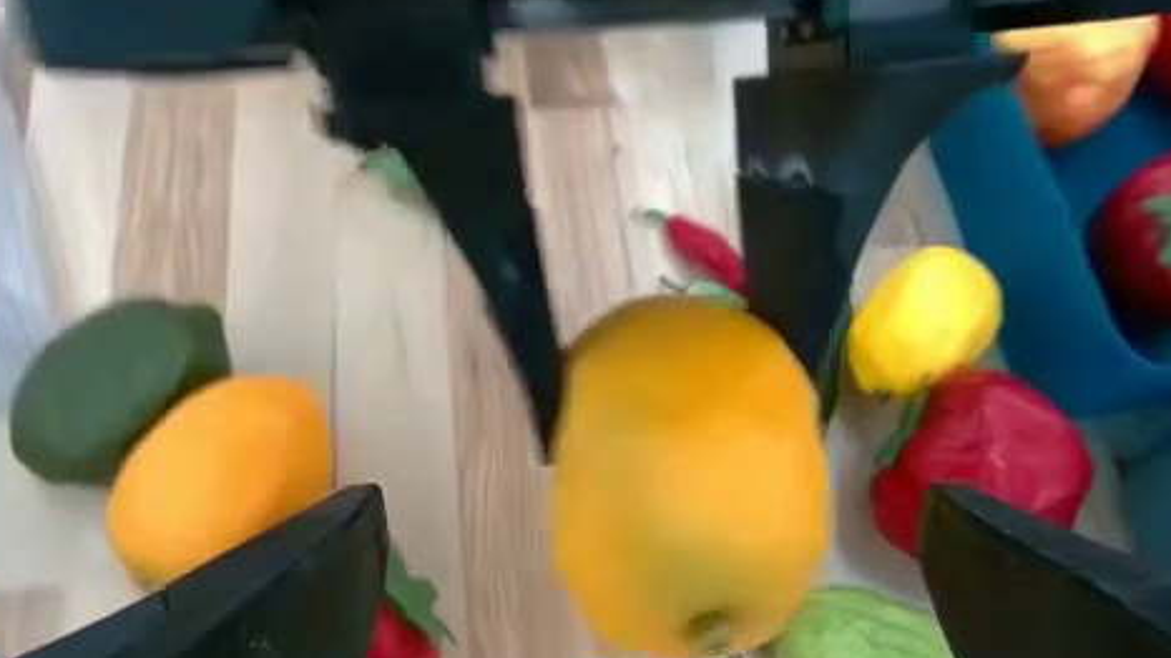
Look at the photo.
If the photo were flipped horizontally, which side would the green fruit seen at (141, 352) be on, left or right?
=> right
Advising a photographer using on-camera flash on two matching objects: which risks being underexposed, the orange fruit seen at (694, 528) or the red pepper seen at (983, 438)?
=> the red pepper
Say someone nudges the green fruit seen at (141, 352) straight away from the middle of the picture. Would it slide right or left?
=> left
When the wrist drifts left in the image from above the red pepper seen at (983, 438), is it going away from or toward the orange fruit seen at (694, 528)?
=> toward
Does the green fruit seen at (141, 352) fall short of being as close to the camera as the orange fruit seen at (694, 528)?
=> yes
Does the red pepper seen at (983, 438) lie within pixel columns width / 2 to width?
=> yes
